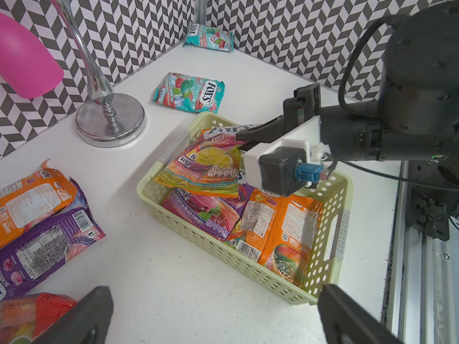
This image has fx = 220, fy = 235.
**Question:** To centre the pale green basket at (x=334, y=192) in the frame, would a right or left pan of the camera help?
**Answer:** right

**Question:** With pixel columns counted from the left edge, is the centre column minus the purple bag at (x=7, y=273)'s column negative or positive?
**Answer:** positive

